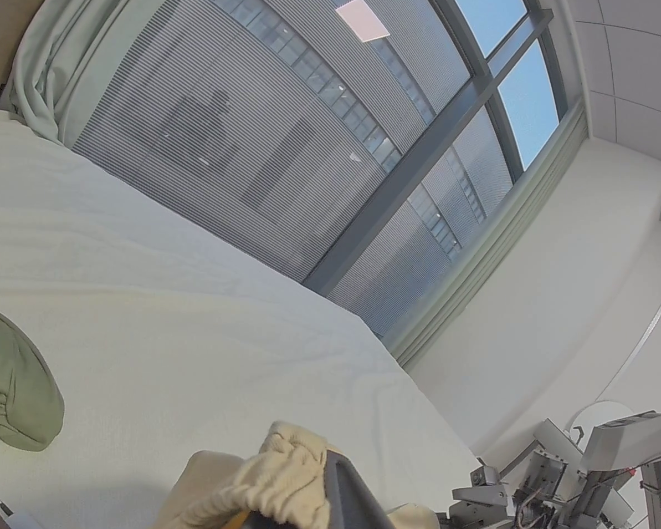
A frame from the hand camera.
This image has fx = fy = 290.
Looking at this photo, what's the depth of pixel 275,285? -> Its depth is about 41.4 inches.
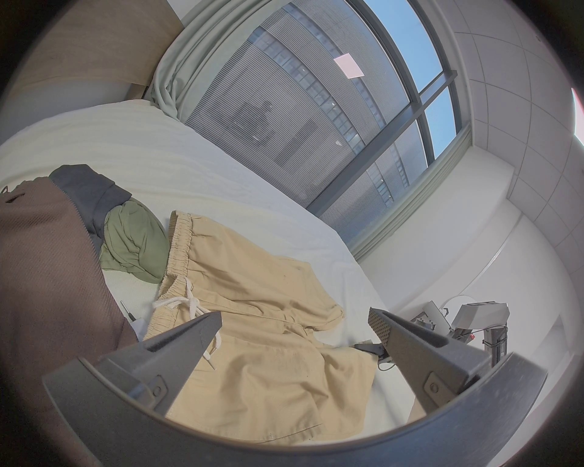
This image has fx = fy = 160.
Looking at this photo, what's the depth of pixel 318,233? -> Its depth is about 41.3 inches.
